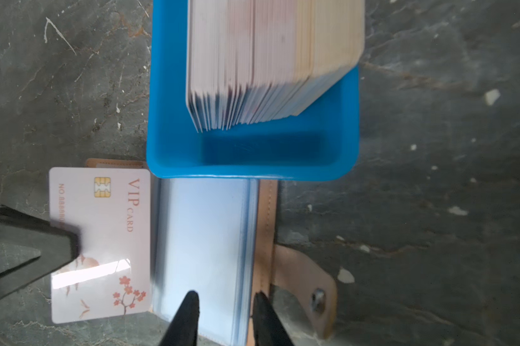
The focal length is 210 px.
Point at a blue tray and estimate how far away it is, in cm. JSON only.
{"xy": [251, 149], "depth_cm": 13.2}
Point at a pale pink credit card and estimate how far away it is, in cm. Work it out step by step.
Location: (101, 244)
Endpoints: (101, 168), (101, 317)
Span in the image = 317 - 168 = 149 px
Actual span ≈ 8.4 cm
Distance = focal length * actual span / span in the image = 210 * 8.4 / 149 = 11.8 cm
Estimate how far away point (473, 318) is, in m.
0.093
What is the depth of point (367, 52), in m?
0.111
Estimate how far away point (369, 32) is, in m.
0.111
